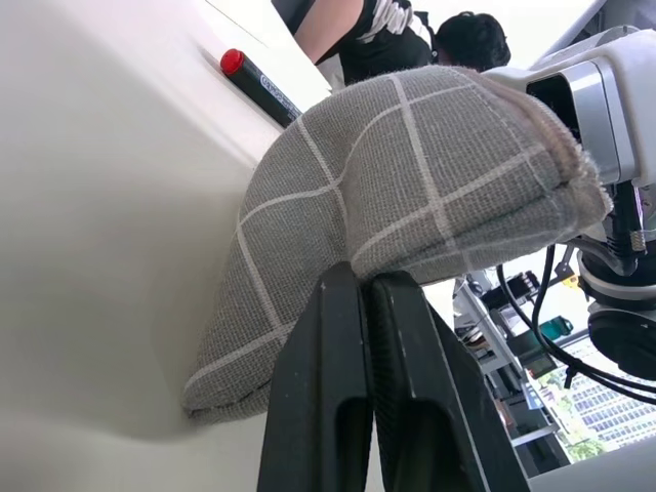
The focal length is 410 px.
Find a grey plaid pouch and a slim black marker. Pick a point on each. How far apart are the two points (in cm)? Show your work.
Grey plaid pouch: at (436, 173), depth ≈ 9.1 cm
Slim black marker: at (238, 67), depth ≈ 28.0 cm
Gap in the image plane ≈ 13.9 cm
Depth gap = 28.0 - 9.1 = 18.9 cm
Total distance = sqrt(gap in the image plane^2 + depth gap^2) = sqrt(13.9^2 + 18.9^2) = 23.5 cm
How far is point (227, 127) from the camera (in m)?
0.243
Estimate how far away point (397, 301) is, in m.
0.073
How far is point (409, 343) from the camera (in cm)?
6.5
